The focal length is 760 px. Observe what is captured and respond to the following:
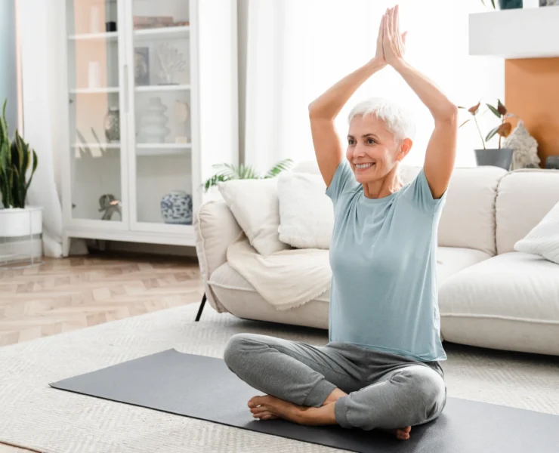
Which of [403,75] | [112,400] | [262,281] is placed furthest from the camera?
[262,281]

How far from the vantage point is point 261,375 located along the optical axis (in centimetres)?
195

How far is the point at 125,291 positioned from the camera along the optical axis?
13.6 ft

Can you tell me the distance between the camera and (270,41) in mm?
4977

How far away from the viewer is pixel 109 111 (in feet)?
17.4

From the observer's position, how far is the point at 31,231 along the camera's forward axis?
5.23 m

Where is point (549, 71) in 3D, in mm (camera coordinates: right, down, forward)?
(1368, -786, 3834)

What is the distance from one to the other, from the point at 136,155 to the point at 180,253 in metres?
0.80

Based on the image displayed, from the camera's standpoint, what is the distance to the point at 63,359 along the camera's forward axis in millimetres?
2729

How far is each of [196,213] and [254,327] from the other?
0.55m

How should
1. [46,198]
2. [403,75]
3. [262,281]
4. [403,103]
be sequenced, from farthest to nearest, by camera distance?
[46,198] → [403,103] → [262,281] → [403,75]

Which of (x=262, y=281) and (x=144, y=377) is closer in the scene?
(x=144, y=377)

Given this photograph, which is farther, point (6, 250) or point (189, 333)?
point (6, 250)

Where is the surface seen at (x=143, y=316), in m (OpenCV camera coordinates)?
(-0.63, 0.42, 3.51)

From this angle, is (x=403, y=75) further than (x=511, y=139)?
No

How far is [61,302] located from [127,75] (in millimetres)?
1898

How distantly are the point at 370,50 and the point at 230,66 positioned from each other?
986mm

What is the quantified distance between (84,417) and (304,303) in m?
1.10

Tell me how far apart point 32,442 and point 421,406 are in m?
0.97

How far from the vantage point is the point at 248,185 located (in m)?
3.40

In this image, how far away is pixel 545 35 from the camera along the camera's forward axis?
355 centimetres

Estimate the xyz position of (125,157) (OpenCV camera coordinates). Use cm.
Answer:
(-106, -48, 521)

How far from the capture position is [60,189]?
5609 millimetres
